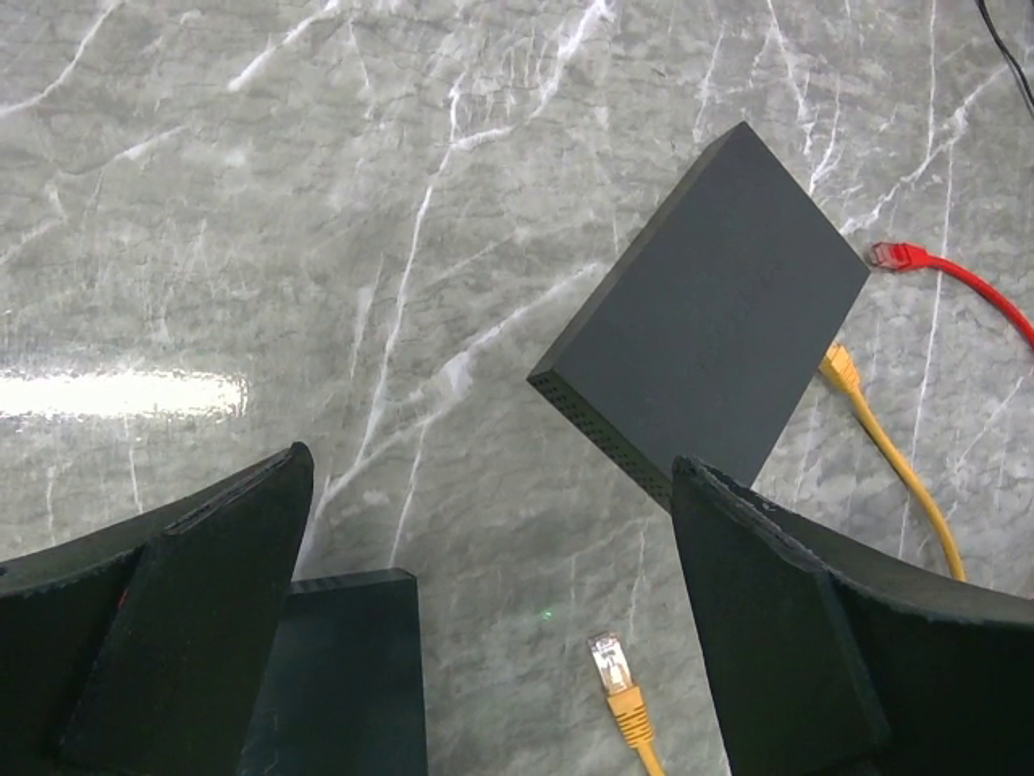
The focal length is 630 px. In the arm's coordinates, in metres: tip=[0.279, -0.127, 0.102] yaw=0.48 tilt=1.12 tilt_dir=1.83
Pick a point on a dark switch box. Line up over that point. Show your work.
Dark switch box: at (690, 356)
Going straight down, the gripper lands at: (398, 483)
Error right in the image: about 0.111 m
Error up in the image: about 0.053 m
Image right, in the arm's axes = (cos(yaw), sin(yaw)) = (cos(0.48), sin(0.48)) = (0.887, 0.462)
Image up, in the arm's axes = (-sin(yaw), cos(yaw)) = (-0.462, 0.887)
Move = error right * image right + error up * image up = 0.111 * (0.887, 0.462) + 0.053 * (-0.462, 0.887) = (0.074, 0.098) m
New position = tip + move = (0.279, -0.127) + (0.074, 0.098) = (0.353, -0.029) m
Distance to move = sqrt(0.074^2 + 0.098^2) = 0.123 m
Lined up before moving (within 0.02 m)? 0.123 >= 0.02, so no
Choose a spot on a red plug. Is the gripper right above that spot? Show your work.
Red plug: at (899, 257)
Going straight down, the gripper lands at: (398, 483)
Error right in the image: about 0.264 m
Error up in the image: about 0.128 m
Image right, in the arm's axes = (cos(yaw), sin(yaw)) = (cos(0.48), sin(0.48)) = (0.887, 0.462)
Image up, in the arm's axes = (-sin(yaw), cos(yaw)) = (-0.462, 0.887)
Move = error right * image right + error up * image up = 0.264 * (0.887, 0.462) + 0.128 * (-0.462, 0.887) = (0.175, 0.236) m
New position = tip + move = (0.279, -0.127) + (0.175, 0.236) = (0.454, 0.109) m
Distance to move = sqrt(0.175^2 + 0.236^2) = 0.294 m
Lined up (within 0.02 m)? 0.294 >= 0.02, so no
